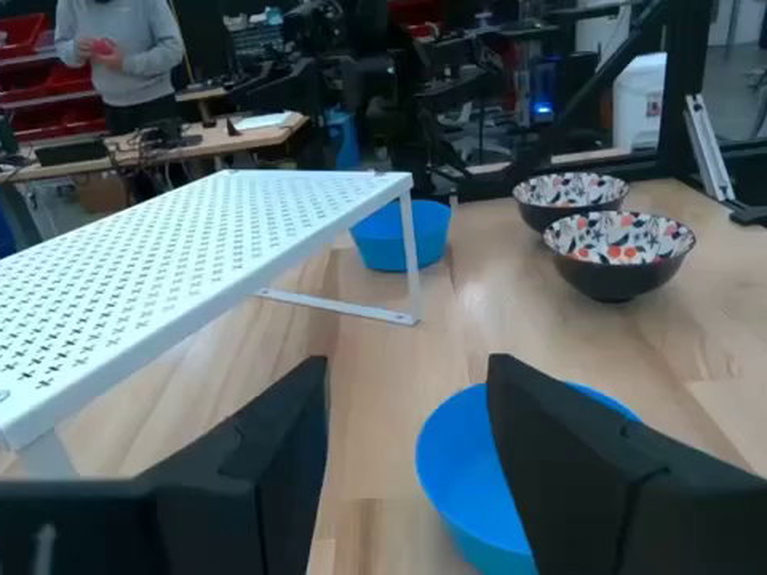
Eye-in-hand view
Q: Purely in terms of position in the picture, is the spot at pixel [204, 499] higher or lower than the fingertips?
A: lower
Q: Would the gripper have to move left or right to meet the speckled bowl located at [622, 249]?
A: right
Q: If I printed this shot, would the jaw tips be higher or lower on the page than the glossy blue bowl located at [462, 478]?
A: higher
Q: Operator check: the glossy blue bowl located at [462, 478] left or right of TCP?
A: right
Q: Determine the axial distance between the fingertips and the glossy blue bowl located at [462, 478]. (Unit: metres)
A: around 0.146 m
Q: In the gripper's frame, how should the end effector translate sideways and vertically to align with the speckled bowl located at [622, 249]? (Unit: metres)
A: right: 0.225 m, down: 0.070 m
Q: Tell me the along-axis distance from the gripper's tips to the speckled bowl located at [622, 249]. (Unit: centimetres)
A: around 36.4 cm
